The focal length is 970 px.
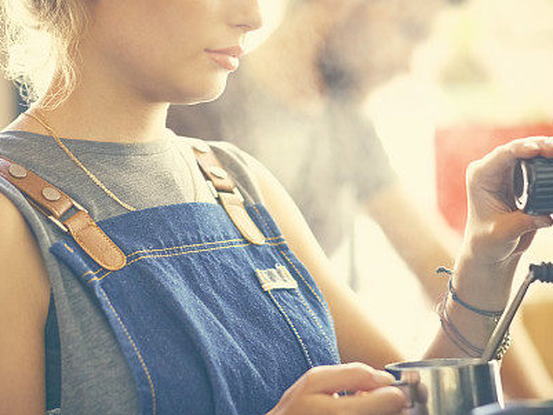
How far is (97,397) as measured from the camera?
0.79 m

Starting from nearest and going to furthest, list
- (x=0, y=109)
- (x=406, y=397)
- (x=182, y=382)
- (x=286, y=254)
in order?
(x=406, y=397)
(x=182, y=382)
(x=286, y=254)
(x=0, y=109)

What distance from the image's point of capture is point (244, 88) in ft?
6.02

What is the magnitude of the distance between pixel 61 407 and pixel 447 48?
9.13 feet

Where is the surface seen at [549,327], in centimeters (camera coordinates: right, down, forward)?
(80, 35, 283)

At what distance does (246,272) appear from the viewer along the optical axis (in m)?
0.93

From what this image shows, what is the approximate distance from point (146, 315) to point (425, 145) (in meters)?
2.13

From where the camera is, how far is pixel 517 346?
1842mm

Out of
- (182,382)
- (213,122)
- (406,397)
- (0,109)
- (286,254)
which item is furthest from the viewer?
(0,109)

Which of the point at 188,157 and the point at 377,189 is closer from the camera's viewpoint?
the point at 188,157

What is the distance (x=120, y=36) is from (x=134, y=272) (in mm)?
208

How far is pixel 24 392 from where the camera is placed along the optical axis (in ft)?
2.46

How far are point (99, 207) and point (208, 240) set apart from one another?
111 mm

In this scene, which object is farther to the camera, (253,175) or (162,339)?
(253,175)

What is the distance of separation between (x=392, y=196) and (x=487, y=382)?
1.26 meters

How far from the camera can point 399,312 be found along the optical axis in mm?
2334

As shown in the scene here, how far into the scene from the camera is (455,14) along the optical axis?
10.8 ft

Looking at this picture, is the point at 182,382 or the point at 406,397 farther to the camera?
the point at 182,382

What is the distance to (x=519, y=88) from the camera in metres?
3.43

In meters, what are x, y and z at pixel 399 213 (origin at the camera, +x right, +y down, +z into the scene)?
(0.24, 0.01, 1.88)

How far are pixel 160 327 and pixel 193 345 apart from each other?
0.03m

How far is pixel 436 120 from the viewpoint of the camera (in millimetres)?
3035

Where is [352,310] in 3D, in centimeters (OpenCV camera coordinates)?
(8, 11, 106)
